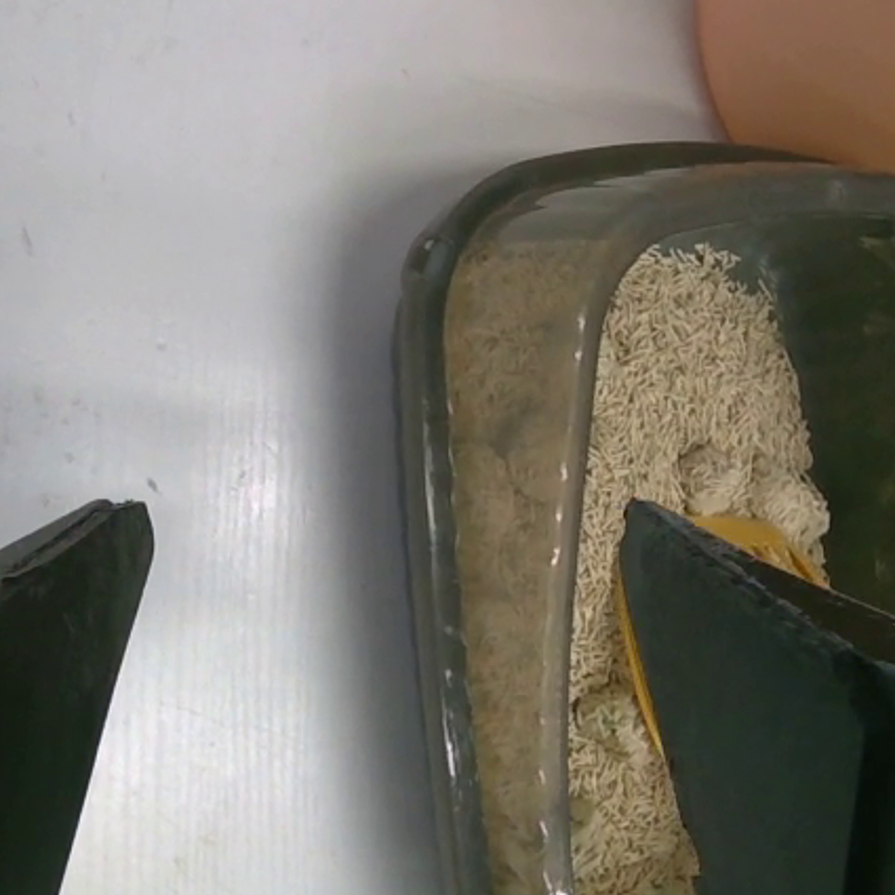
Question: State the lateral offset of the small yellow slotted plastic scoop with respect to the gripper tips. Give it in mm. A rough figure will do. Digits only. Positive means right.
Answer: 168

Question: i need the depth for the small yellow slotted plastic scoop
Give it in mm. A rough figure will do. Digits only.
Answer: 358

